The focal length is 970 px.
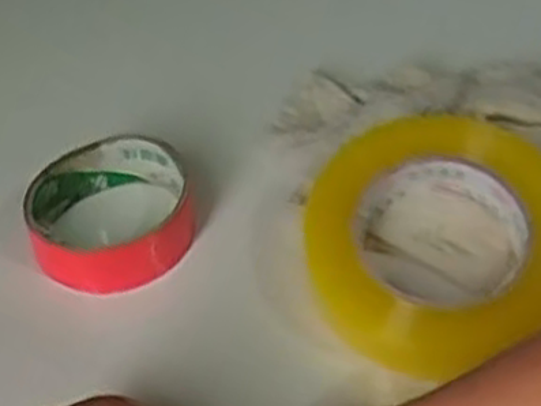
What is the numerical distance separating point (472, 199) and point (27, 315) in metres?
0.23

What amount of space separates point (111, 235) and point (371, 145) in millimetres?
161

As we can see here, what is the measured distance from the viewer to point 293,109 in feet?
1.84

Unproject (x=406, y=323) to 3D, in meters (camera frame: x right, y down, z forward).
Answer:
(0.061, 0.054, 0.442)

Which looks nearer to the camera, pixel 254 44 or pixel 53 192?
pixel 53 192

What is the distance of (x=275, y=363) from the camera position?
1.543ft

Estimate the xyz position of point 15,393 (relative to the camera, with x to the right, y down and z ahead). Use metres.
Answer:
(-0.120, 0.090, 0.453)

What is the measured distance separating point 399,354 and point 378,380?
0.02 metres

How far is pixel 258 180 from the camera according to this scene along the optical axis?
0.53 metres

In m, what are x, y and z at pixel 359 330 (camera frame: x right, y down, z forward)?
(0.040, 0.058, 0.452)

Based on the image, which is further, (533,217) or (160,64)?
(160,64)

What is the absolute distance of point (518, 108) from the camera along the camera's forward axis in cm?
50.1

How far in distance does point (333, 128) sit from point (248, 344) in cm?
13.1

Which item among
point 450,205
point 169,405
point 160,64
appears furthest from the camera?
point 160,64

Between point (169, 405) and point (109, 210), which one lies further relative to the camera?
point (109, 210)

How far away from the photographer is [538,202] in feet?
1.48

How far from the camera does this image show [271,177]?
1.745 feet

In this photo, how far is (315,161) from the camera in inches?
20.47

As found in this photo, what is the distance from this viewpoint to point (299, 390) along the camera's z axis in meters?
0.46

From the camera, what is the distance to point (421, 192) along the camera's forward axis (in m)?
0.49

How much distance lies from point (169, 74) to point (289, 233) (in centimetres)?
50.6

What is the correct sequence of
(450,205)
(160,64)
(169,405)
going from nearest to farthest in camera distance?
1. (169,405)
2. (450,205)
3. (160,64)
